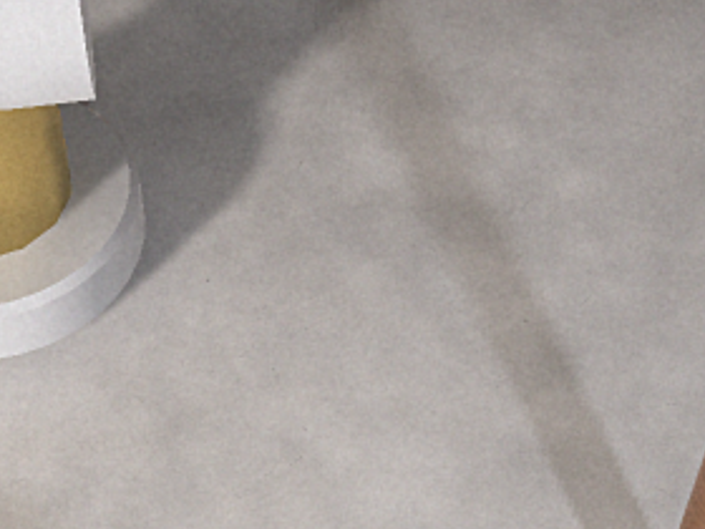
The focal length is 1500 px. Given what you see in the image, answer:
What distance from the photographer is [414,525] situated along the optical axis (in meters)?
0.599

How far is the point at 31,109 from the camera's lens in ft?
1.957

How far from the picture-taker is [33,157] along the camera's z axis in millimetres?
614

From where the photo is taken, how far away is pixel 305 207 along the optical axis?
707 mm
